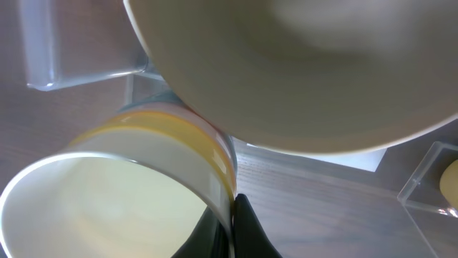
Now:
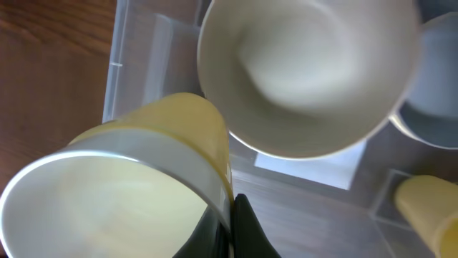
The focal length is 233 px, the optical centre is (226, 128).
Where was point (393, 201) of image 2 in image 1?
[436, 182]
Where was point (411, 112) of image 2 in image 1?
out of view
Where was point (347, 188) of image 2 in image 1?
[374, 169]
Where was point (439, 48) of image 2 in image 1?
out of view
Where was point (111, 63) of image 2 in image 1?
out of view
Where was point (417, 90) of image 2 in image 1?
out of view
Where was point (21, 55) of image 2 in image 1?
out of view
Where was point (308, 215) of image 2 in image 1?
[320, 202]
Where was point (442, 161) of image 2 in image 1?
out of view
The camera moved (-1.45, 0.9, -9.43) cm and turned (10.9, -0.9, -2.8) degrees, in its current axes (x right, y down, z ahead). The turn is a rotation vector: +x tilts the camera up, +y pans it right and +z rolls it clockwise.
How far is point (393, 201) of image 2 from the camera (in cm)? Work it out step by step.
In image 1: (436, 182)
Lens distortion: small
Without the rotation = (436, 182) rotated by (-10.9, 0.9, 2.8) degrees = (454, 244)
Disparity in x = 454 - 393 = 61 px
Pixels from centre = 454 - 226 = 228 px
Depth = (focal length * move right - pixels from centre * move ahead) / disparity = (233 * (-1.45) - 228 * (-9.43)) / 61 = (-337.85 - (-2150.04)) / 61 = 1812.19 / 61 = 29.7 cm
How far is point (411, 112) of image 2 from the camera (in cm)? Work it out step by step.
In image 1: out of view, so can't triangulate
Estimated depth ~ 25.2 cm
